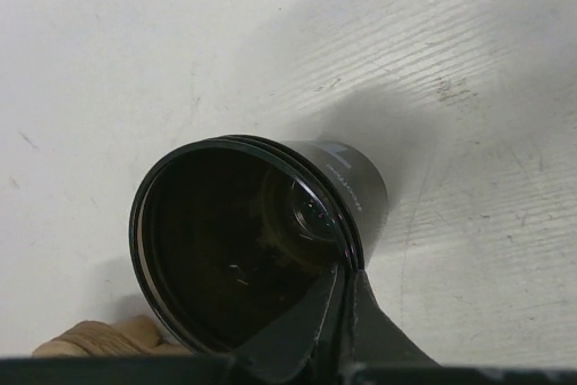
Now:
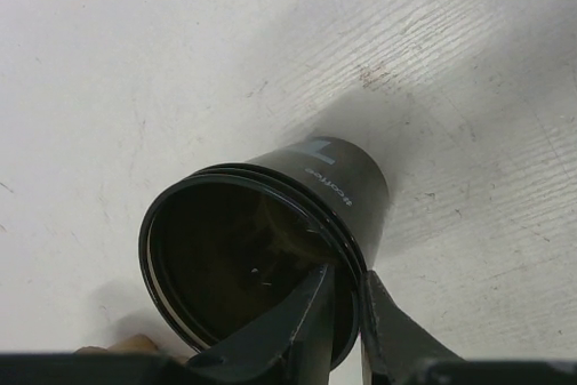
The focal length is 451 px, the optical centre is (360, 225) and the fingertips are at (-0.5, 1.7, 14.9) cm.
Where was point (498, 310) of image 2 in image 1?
[530, 340]
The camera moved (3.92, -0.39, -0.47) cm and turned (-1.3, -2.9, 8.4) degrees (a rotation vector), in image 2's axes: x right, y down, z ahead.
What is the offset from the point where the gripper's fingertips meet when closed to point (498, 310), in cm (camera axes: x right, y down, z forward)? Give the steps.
Match in image 1: (530, 340)
Lens distortion: small
Corrected for the turn = (530, 340) rotated by (1.3, 2.9, -8.4) degrees = (570, 303)
Parallax in x = 570 - 498 = 72 px
Pixels from centre = 570 - 360 = 210 px
Depth = (focal length * move right - pixels from centre * move ahead) / parallax = (451 * 3.92 - 210 * (-0.47)) / 72 = (1767.92 - (-98.7)) / 72 = 1866.62 / 72 = 25.9 cm
Right of the camera = (x - centre x) * depth / focal length = (498 - 360) * 25.9 / 451 = 7.9 cm
Down from the camera = (y - centre y) * depth / focal length = (310 - 225) * 25.9 / 451 = 4.9 cm
Offset = (right, down, depth) - fingertips = (7.9, 4.9, 25.9) - (-0.5, 1.7, 14.9) = (8.4, 3.2, 11.0) cm
Would the fingertips close on that exact spot? no
